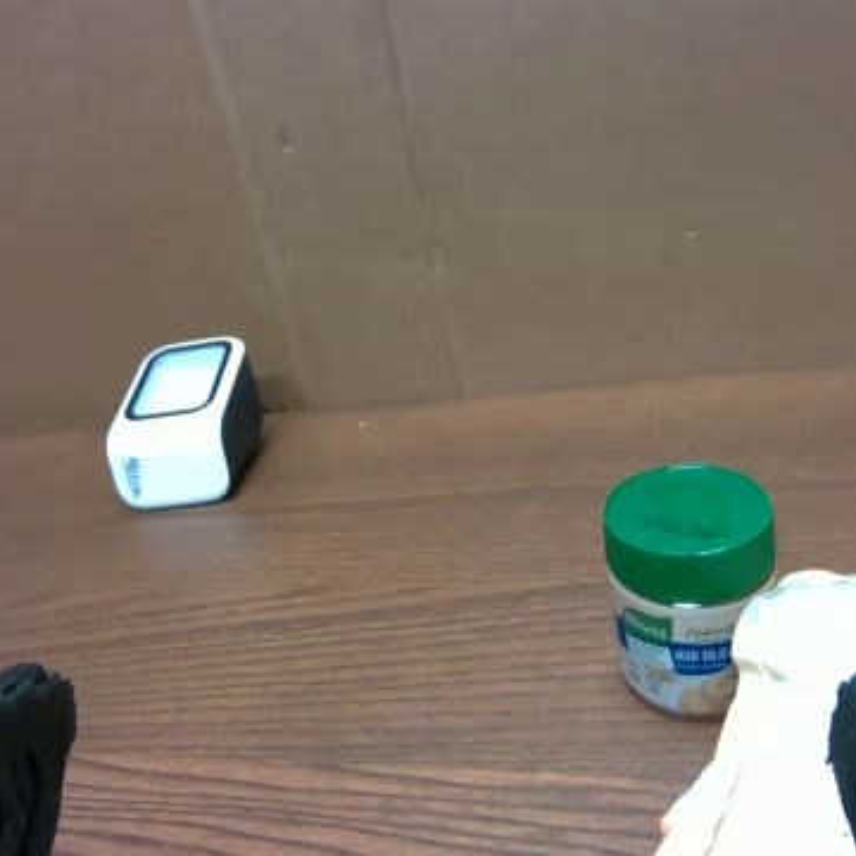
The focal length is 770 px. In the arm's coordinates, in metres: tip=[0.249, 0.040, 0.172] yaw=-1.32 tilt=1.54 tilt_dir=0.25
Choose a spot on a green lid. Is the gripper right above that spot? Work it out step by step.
Green lid: pixel (688, 512)
Where the gripper would land: below the picture
Offset right in the picture ~ 0.069 m
Offset up in the picture ~ 0.188 m
Picture right, in the arm's axes = (cos(yaw), sin(yaw)) = (cos(-1.32), sin(-1.32)) = (0.248, -0.969)
Picture up, in the arm's axes = (-sin(yaw), cos(yaw)) = (0.969, 0.248)
Move = offset right * picture right + offset up * picture up = 0.069 * (0.248, -0.969) + 0.188 * (0.969, 0.248) = (0.199, -0.020) m
Target = tip + move = (0.249, 0.040) + (0.199, -0.020) = (0.448, 0.020) m
Length of the move = sqrt(0.199**2 + (-0.020)**2) = 0.200 m
Lined up (within 0.02 m)? 0.200 >= 0.02, so no
